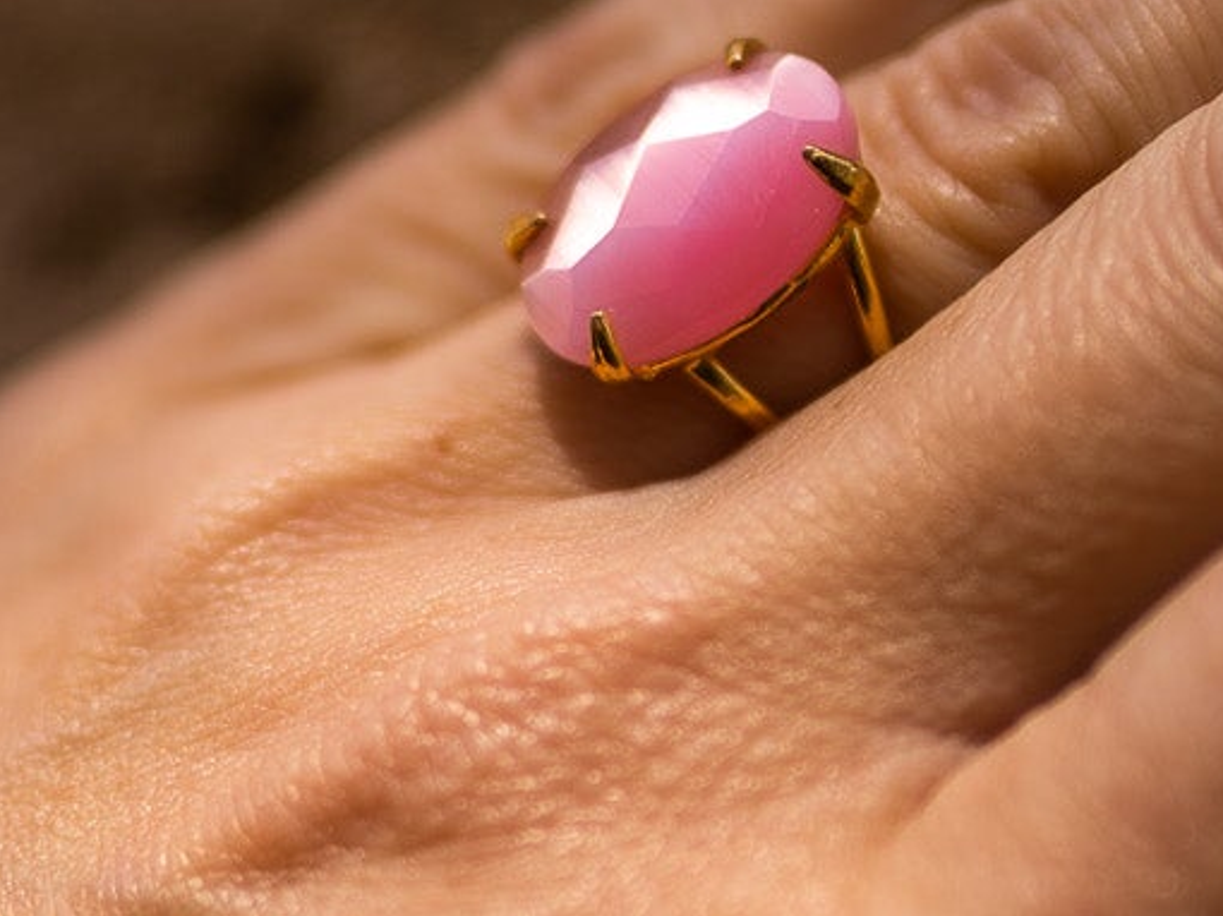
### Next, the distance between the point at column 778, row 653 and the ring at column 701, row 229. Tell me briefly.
Somewhere around 2.2 centimetres.

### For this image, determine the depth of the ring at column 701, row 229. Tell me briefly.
17.3 centimetres from the camera.

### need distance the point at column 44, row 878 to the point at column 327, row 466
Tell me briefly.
2.4 centimetres

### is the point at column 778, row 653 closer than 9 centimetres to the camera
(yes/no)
no

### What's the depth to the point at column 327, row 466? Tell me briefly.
Estimated at 18.2 centimetres.

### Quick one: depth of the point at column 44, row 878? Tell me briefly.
Approximately 17.0 centimetres.

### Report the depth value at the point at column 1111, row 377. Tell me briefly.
Estimated at 15.6 centimetres.

